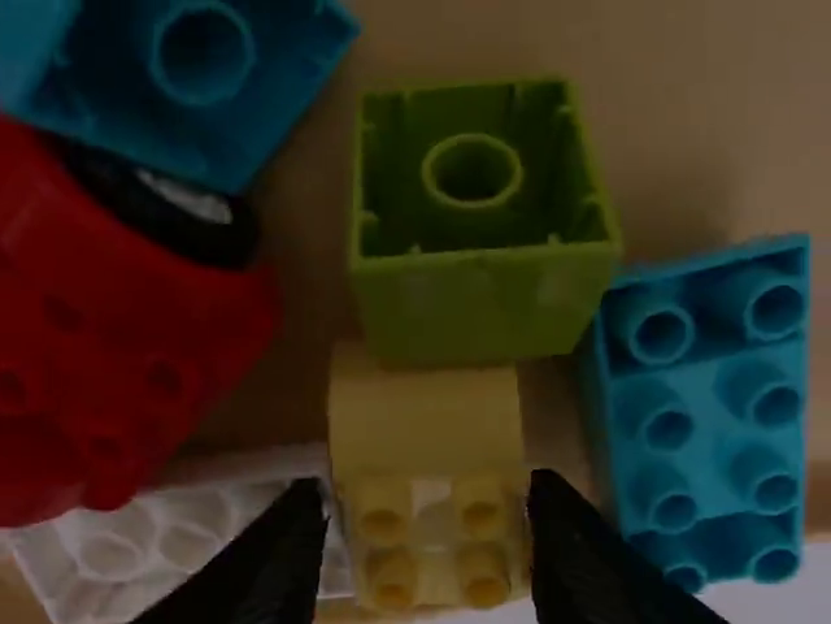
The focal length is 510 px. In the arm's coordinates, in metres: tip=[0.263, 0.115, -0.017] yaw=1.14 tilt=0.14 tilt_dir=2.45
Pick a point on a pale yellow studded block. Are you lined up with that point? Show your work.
Pale yellow studded block: at (434, 520)
Going straight down, the gripper lands at: (429, 501)
Offset right in the image: about 0.000 m
Offset up in the image: about 0.002 m
Image right, in the arm's axes = (cos(yaw), sin(yaw)) = (cos(1.14), sin(1.14)) = (0.418, 0.909)
Image up, in the arm's axes = (-sin(yaw), cos(yaw)) = (-0.909, 0.418)
Move = offset right * image right + offset up * image up = 0.000 * (0.418, 0.909) + 0.002 * (-0.909, 0.418) = (-0.002, 0.001) m
Target = tip + move = (0.263, 0.115) + (-0.002, 0.001) = (0.261, 0.116) m
Length of the move = sqrt((-0.002)^2 + 0.001^2) = 0.002 m
Lined up (within 0.02 m)? 0.002 < 0.02, so yes
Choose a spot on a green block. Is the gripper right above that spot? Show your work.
Green block: at (481, 291)
Going straight down, the gripper lands at: (429, 501)
Offset right in the image: about 0.006 m
Offset up in the image: about 0.045 m
Image right, in the arm's axes = (cos(yaw), sin(yaw)) = (cos(1.14), sin(1.14)) = (0.418, 0.909)
Image up, in the arm's axes = (-sin(yaw), cos(yaw)) = (-0.909, 0.418)
Move = offset right * image right + offset up * image up = 0.006 * (0.418, 0.909) + 0.045 * (-0.909, 0.418) = (-0.038, 0.024) m
Target = tip + move = (0.263, 0.115) + (-0.038, 0.024) = (0.225, 0.139) m
Length of the move = sqrt((-0.038)^2 + 0.024^2) = 0.045 m
Lined up (within 0.02 m)? 0.045 >= 0.02, so no
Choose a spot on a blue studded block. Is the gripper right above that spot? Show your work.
Blue studded block: at (712, 423)
Going straight down, the gripper lands at: (429, 501)
Offset right in the image: about 0.045 m
Offset up in the image: about 0.021 m
Image right, in the arm's axes = (cos(yaw), sin(yaw)) = (cos(1.14), sin(1.14)) = (0.418, 0.909)
Image up, in the arm's axes = (-sin(yaw), cos(yaw)) = (-0.909, 0.418)
Move = offset right * image right + offset up * image up = 0.045 * (0.418, 0.909) + 0.021 * (-0.909, 0.418) = (0.000, 0.050) m
Target = tip + move = (0.263, 0.115) + (0.000, 0.050) = (0.263, 0.165) m
Length of the move = sqrt(0.000^2 + 0.050^2) = 0.050 m
Lined up (within 0.02 m)? 0.050 >= 0.02, so no
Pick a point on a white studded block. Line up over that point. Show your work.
White studded block: at (169, 533)
Going straight down, the gripper lands at: (429, 501)
Offset right in the image: about -0.050 m
Offset up in the image: about -0.006 m
Image right, in the arm's axes = (cos(yaw), sin(yaw)) = (cos(1.14), sin(1.14)) = (0.418, 0.909)
Image up, in the arm's axes = (-sin(yaw), cos(yaw)) = (-0.909, 0.418)
Move = offset right * image right + offset up * image up = -0.050 * (0.418, 0.909) + (-0.006) * (-0.909, 0.418) = (-0.015, -0.048) m
Target = tip + move = (0.263, 0.115) + (-0.015, -0.048) = (0.248, 0.067) m
Length of the move = sqrt((-0.015)^2 + (-0.048)^2) = 0.050 m
Lined up before moving (within 0.02 m)? 0.050 >= 0.02, so no
